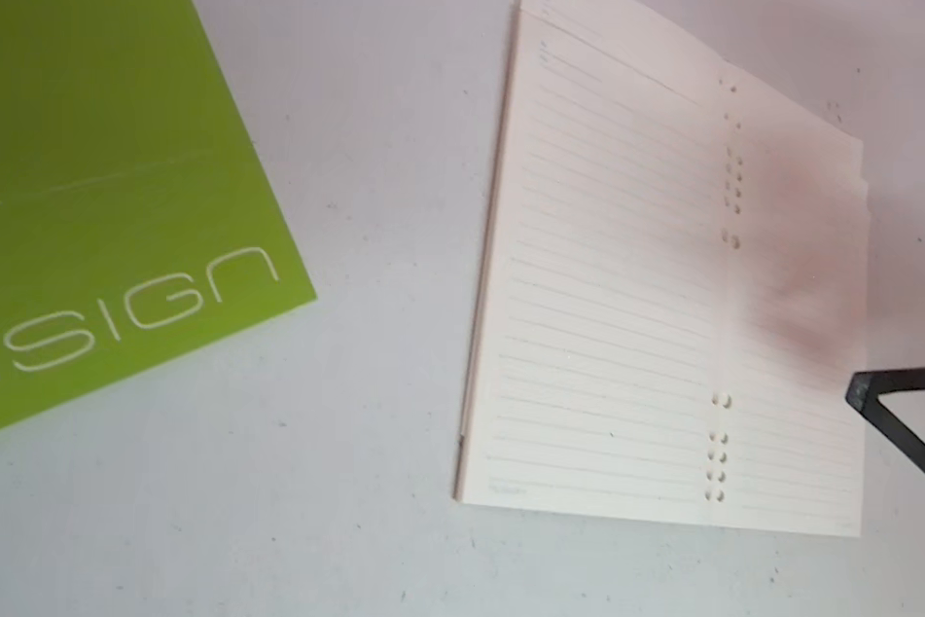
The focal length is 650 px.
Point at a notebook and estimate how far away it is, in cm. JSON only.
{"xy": [679, 221], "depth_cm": 35.5}
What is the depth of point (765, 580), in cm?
36.9
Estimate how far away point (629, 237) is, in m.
0.33
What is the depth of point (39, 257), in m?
0.18
